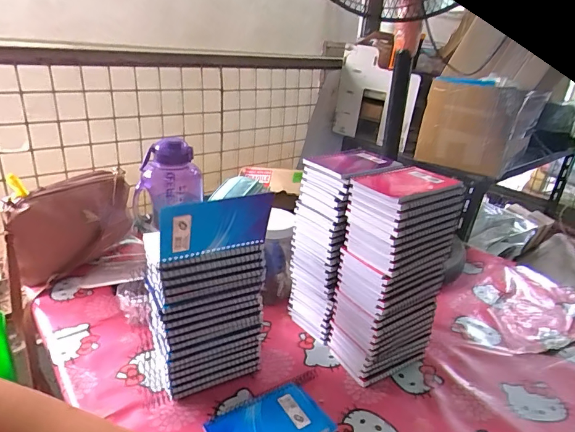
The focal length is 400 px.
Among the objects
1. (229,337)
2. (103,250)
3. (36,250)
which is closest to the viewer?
(229,337)

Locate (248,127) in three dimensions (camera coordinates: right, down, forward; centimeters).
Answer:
(-11.0, -25.2, 113.0)

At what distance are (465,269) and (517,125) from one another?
381 mm

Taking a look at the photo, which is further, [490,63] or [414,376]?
[490,63]

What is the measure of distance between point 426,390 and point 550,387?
193 mm

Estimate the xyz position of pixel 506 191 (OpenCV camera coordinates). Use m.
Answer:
(0.971, -0.111, 1.763)

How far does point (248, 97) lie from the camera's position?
3.559 feet

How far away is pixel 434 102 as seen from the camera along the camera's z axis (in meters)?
1.02

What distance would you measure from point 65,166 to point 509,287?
0.97m

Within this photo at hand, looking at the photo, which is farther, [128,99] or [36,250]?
[128,99]

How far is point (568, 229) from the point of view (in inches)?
69.92

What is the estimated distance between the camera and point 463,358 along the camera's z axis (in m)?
0.63

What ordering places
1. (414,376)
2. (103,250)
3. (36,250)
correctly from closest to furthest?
(414,376) → (36,250) → (103,250)

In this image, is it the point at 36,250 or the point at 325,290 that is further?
the point at 36,250

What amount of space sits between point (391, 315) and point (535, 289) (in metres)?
0.48

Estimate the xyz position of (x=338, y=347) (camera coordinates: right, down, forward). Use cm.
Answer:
(8.0, 20.6, 62.3)

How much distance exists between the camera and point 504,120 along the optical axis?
2.963 feet

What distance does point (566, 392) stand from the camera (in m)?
0.58

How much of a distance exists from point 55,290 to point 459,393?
2.273 feet

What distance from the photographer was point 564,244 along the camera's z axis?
1.57m

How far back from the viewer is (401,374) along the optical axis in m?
0.60

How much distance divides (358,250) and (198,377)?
0.28 m

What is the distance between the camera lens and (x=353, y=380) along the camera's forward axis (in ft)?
1.90
